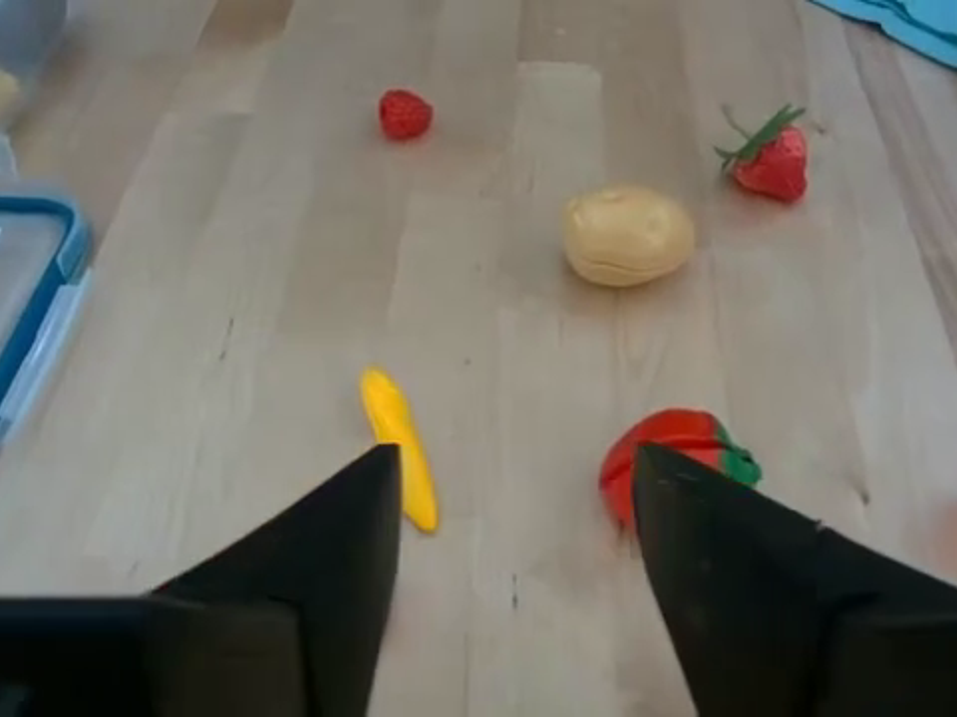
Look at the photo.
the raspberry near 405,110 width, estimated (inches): 1
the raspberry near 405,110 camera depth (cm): 32
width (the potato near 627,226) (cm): 5
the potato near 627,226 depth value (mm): 254
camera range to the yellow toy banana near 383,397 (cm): 24
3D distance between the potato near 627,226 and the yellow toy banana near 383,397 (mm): 117
